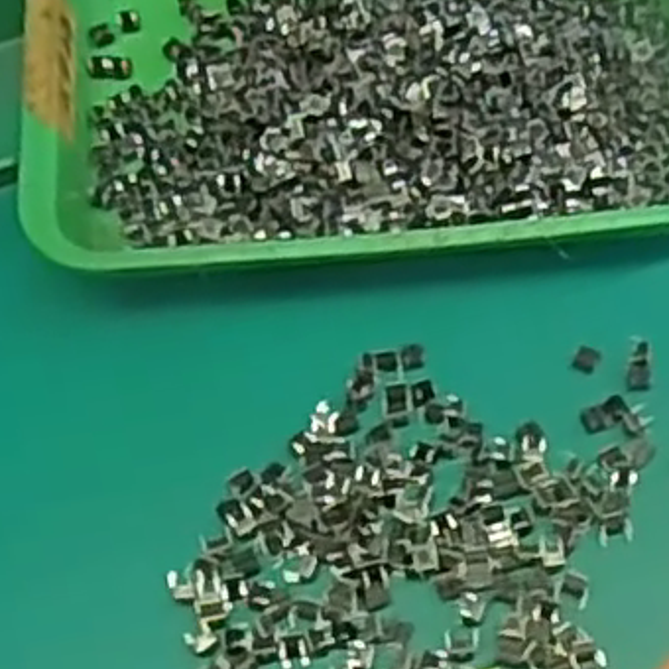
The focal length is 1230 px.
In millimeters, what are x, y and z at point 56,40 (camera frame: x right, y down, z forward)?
(-81, -86, 382)

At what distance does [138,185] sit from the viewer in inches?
14.76

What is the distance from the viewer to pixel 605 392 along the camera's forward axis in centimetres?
33.3

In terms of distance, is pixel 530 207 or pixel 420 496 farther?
pixel 530 207

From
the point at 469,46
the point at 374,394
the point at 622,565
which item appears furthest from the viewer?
the point at 469,46

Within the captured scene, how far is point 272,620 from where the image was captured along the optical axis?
0.30 metres

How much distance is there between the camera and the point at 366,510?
31.6cm

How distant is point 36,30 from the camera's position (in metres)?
0.38

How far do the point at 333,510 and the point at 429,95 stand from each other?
0.13 m

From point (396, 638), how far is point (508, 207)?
12.9cm

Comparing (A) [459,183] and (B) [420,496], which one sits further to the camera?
(A) [459,183]

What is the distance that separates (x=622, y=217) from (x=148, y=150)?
0.14 meters

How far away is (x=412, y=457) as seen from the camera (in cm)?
32.4

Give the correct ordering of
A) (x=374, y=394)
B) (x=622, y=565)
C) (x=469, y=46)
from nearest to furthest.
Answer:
(x=622, y=565) → (x=374, y=394) → (x=469, y=46)

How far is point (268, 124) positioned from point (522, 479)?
0.436ft

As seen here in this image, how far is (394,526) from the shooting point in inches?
12.33

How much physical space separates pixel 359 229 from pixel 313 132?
0.123ft

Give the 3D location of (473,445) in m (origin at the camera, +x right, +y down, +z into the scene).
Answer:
(0.037, 0.030, 0.325)

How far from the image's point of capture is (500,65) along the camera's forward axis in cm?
37.8

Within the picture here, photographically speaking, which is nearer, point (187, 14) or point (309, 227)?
point (309, 227)

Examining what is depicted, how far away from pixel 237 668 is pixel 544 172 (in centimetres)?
16.6

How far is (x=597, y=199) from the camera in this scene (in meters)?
0.36

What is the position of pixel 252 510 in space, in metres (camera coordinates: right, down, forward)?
(-0.021, 0.046, 0.319)
